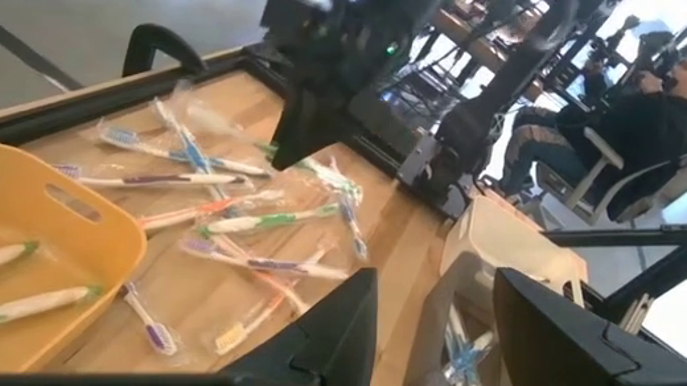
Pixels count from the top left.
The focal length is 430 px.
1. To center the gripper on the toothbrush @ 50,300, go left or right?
Relative to the end effector, the toothbrush @ 50,300 falls on the left.
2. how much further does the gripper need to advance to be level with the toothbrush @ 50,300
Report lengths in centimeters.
Looking down the gripper's axis, the fingertips are behind the toothbrush @ 50,300 by 17.2cm.
